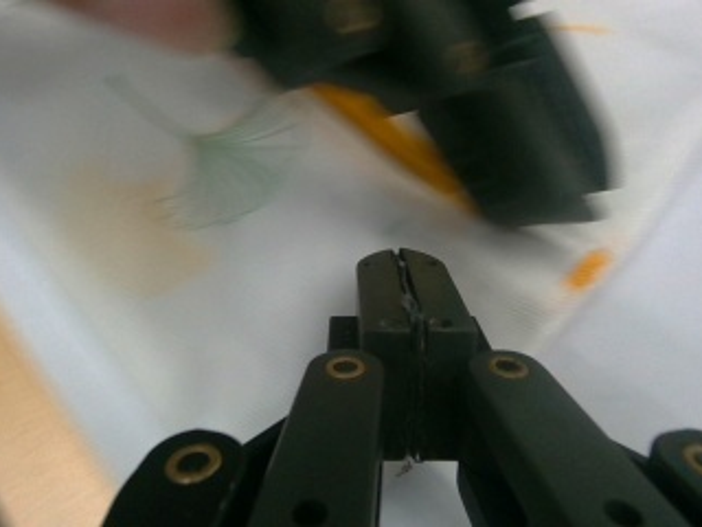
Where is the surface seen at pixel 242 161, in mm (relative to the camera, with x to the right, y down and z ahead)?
(-31, -29, 137)

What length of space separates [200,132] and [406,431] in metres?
0.11

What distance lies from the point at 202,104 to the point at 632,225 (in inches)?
4.95

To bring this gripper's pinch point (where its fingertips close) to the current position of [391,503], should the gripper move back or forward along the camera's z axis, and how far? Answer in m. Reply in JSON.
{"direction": "back", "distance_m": 0.025}

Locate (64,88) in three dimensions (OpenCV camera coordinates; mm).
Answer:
(-94, -57, 156)

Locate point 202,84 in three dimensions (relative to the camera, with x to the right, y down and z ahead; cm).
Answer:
(-4.6, -5.6, 14.9)

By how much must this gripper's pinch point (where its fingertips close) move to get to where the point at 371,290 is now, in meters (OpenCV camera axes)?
(-0.006, -0.001, -0.025)

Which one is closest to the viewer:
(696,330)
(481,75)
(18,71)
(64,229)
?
(481,75)

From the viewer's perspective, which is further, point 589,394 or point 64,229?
point 64,229

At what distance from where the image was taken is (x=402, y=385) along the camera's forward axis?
0.245 ft

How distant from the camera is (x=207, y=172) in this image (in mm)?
136

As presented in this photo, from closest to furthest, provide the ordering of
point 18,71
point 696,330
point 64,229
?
point 696,330 < point 64,229 < point 18,71

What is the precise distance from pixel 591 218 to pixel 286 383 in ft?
0.26

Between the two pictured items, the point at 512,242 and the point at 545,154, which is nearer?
the point at 545,154

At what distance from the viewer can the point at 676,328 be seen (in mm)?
108

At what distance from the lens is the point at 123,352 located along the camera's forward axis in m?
0.12

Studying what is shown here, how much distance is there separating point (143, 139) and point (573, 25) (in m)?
0.14

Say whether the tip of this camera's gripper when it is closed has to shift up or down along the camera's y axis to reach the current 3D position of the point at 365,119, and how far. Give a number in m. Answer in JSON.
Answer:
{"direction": "up", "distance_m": 0.047}

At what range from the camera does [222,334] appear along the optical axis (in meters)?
0.12

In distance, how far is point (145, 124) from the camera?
146 millimetres

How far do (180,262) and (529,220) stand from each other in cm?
8.8

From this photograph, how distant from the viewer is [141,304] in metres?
0.12

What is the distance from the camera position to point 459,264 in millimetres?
117

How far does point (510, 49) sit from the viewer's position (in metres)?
0.09

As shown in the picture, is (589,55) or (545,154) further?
(589,55)

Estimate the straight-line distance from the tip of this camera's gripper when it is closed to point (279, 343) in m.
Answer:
0.03

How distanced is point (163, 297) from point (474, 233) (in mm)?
81
